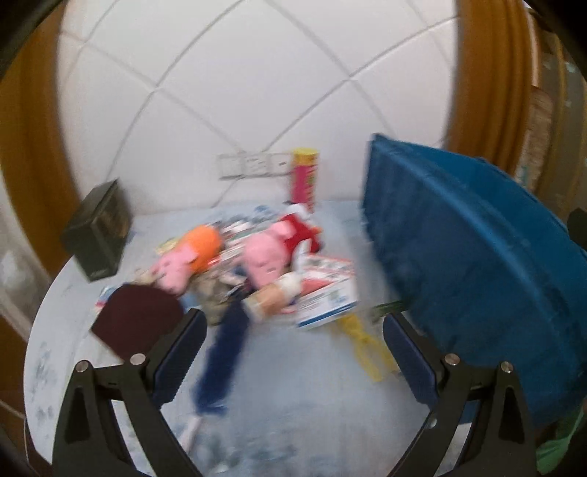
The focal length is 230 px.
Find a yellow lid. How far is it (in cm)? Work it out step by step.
Location: (305, 157)
Endpoints: (293, 156), (317, 156)
Size in pixels = 317 - 293 = 24 px
Real size ≈ 6.5 cm
Distance from the camera = focal length · real size / size in pixels = 230 · 6.5 / 24 = 62.3 cm
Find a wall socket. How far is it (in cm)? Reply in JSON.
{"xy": [250, 165], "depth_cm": 68.6}
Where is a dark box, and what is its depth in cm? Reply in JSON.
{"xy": [99, 231], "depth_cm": 41.3}
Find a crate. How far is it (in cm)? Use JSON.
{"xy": [477, 257], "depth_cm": 19.4}
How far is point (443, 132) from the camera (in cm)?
67.1
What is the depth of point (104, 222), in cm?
44.4
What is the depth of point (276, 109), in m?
0.586
